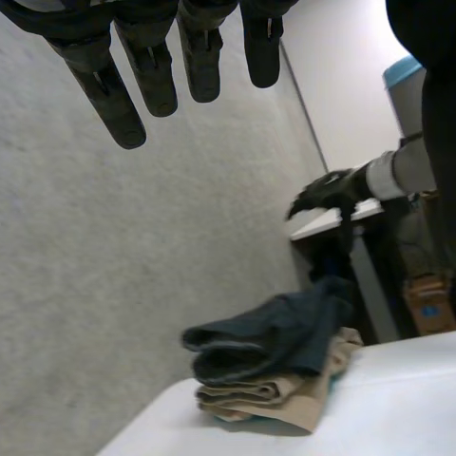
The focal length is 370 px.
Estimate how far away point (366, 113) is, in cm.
249.3
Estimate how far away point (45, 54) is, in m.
0.842
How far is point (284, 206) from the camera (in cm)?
184.2
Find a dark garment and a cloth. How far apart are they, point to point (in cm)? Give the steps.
Dark garment: at (284, 336), depth ≈ 51.2 cm
Cloth: at (298, 406), depth ≈ 51.4 cm
Difference across the image ≈ 9.9 cm
Depth difference = 51.4 − 51.2 = 0.2 cm
Straight-line distance = √(difference across the image² + depth difference²) = √(9.9² + 0.2²) = 9.9 cm
